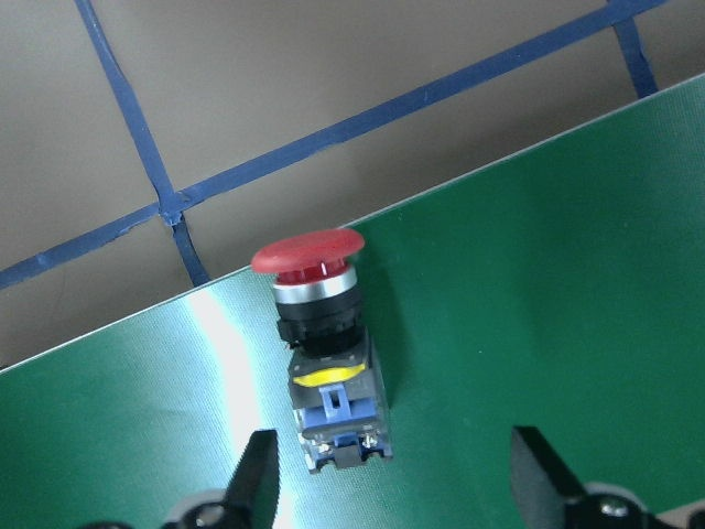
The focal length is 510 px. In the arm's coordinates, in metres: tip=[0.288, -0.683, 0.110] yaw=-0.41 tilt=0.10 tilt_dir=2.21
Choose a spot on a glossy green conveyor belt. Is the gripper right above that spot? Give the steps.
Glossy green conveyor belt: at (534, 287)
Going straight down, the gripper lands at: (394, 421)
Gap right in the image ≈ 0.053 m
Gap up in the image ≈ 0.048 m
Image right, in the arm's axes = (cos(yaw), sin(yaw)) = (cos(-0.41), sin(-0.41)) = (0.917, -0.399)
Image up, in the arm's axes = (-sin(yaw), cos(yaw)) = (0.399, 0.917)
Move = gap right × image right + gap up × image up = 0.053 × (0.917, -0.399) + 0.048 × (0.399, 0.917) = (0.068, 0.023) m
Goal = tip + move = (0.288, -0.683) + (0.068, 0.023) = (0.356, -0.660) m
Distance to move = √(0.068² + 0.023²) = 0.072 m
Lined up (within 0.02 m)? 0.072 ≥ 0.02, so no
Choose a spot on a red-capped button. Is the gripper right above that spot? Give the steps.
Red-capped button: at (306, 258)
Going straight down, the gripper lands at: (394, 421)
Gap right in the image ≈ -0.029 m
Gap up in the image ≈ 0.061 m
Image right, in the arm's axes = (cos(yaw), sin(yaw)) = (cos(-0.41), sin(-0.41)) = (0.917, -0.399)
Image up, in the arm's axes = (-sin(yaw), cos(yaw)) = (0.399, 0.917)
Move = gap right × image right + gap up × image up = -0.029 × (0.917, -0.399) + 0.061 × (0.399, 0.917) = (-0.002, 0.068) m
Goal = tip + move = (0.288, -0.683) + (-0.002, 0.068) = (0.286, -0.615) m
Distance to move = √((-0.002)² + 0.068²) = 0.068 m
Lined up (within 0.02 m)? 0.068 ≥ 0.02, so no
